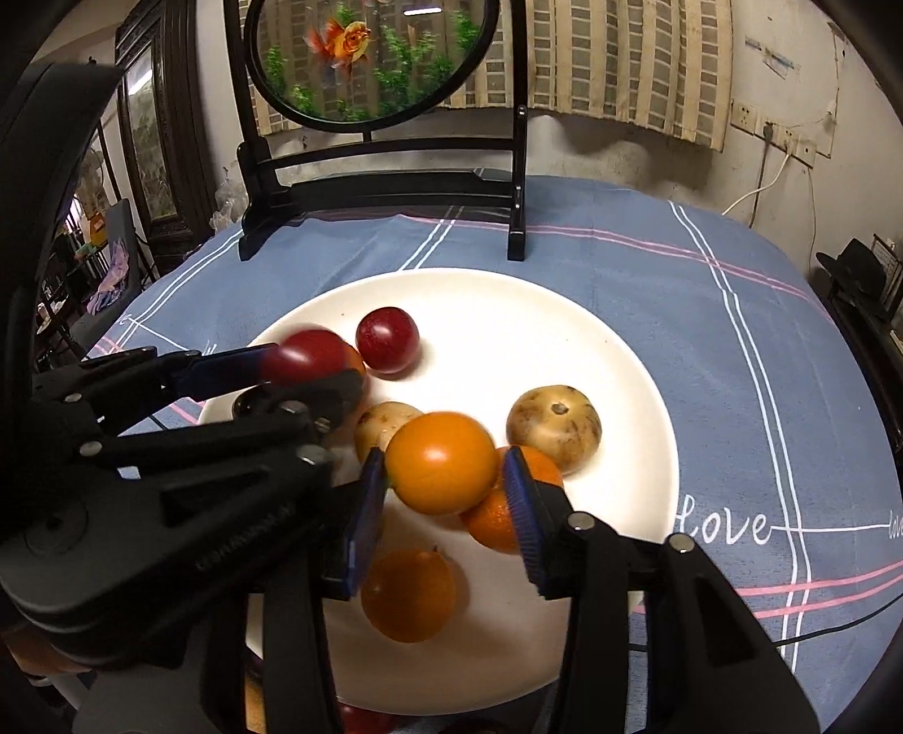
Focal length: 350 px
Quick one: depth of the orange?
10 cm
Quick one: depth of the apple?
15 cm
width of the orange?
3 cm
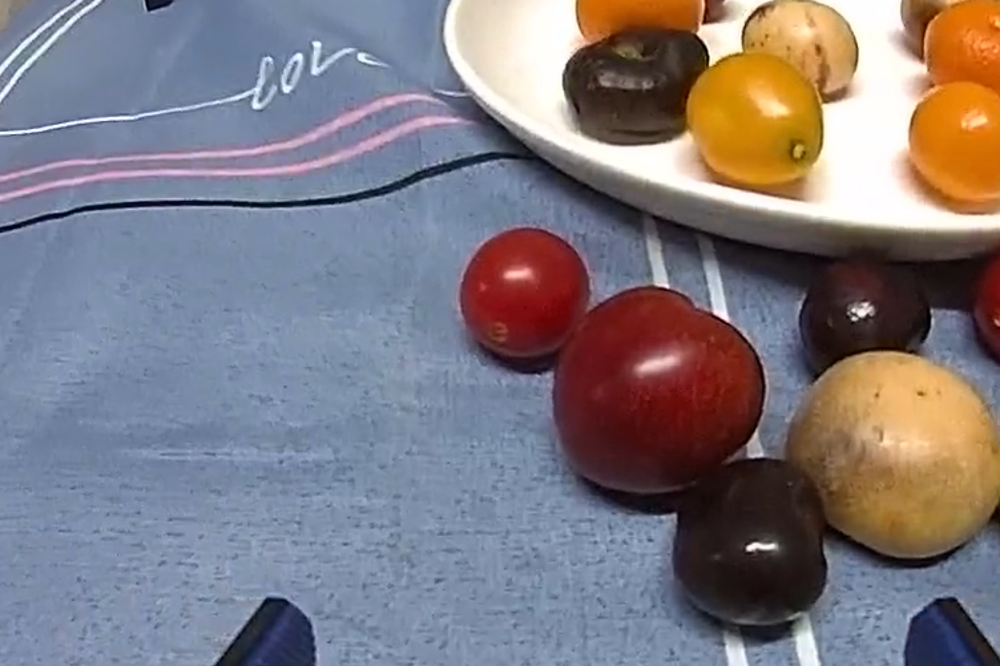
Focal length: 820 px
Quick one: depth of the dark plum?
14 cm
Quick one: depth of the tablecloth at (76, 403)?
19 cm
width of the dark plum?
3 cm
